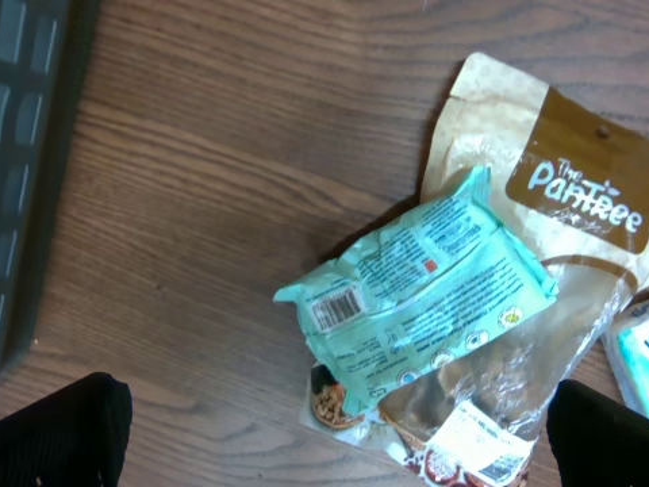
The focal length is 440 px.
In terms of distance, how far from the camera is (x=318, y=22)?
0.25m

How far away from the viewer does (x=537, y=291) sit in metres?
0.20

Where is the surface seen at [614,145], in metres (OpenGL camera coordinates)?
(0.144, 0.049, -0.214)

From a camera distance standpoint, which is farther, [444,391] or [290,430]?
[290,430]

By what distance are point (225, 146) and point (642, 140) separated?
0.23 m

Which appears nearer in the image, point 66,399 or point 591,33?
point 66,399

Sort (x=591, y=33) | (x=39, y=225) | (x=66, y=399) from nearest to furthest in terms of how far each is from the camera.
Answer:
1. (x=66, y=399)
2. (x=591, y=33)
3. (x=39, y=225)

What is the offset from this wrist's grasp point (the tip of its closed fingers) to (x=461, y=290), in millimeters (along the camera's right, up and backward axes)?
(64, 12, -113)

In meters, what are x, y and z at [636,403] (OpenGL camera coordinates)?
(0.169, -0.087, -0.231)

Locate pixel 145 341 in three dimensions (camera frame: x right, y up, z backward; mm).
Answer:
(-117, -64, -288)

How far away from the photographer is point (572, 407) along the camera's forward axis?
0.282 feet

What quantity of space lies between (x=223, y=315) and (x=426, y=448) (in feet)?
0.47

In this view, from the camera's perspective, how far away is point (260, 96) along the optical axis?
0.838 ft

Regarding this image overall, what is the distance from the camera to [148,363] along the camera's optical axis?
29.0 centimetres

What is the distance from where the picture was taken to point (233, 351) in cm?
28.0

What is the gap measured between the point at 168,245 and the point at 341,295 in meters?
0.12

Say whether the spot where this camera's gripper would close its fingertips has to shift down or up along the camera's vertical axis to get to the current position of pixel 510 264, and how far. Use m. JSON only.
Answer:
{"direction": "up", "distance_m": 0.024}

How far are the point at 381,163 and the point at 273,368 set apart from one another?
144mm

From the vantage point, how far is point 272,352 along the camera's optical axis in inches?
10.90

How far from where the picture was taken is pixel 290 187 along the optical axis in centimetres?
26.1

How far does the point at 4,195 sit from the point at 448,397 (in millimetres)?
245

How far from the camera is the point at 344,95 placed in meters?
0.25

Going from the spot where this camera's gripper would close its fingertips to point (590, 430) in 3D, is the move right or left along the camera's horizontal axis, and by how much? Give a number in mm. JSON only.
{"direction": "right", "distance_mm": 48}

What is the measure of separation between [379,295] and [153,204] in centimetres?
15.1

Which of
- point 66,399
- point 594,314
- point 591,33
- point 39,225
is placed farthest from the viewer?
point 39,225

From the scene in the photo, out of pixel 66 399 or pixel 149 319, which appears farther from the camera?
pixel 149 319

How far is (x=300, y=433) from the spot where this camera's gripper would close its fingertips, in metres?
0.21
